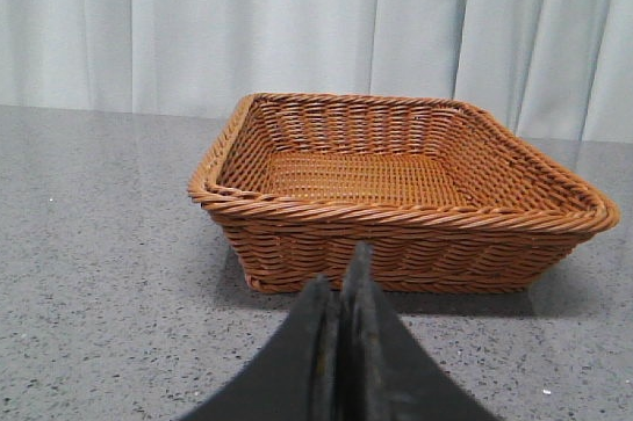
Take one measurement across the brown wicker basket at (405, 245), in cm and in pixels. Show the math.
Real size ≈ 24.0 cm
Opposite edges: (188, 193), (602, 193)
Apparent size = 602 - 188 = 414 px
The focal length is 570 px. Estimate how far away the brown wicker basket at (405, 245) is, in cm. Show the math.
Depth = focal length · real size / apparent size = 570 · 24.0 / 414 = 33.0 cm
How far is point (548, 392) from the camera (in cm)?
26.8
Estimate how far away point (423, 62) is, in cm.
76.2
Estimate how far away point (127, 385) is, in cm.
25.4
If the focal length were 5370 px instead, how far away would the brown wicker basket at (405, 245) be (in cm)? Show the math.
Depth = focal length · real size / apparent size = 5370 · 24.0 / 414 = 311.3 cm
